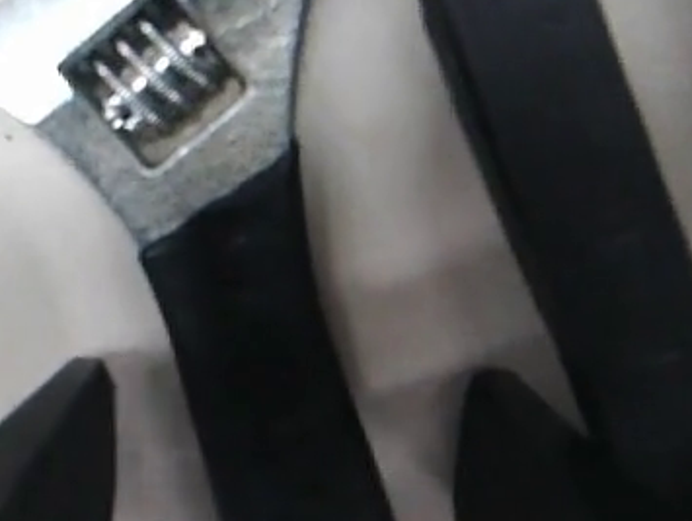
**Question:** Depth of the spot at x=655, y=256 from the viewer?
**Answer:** About 10 cm

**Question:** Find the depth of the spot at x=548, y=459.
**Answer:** About 10 cm

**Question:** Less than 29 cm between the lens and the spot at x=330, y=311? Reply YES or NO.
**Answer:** YES

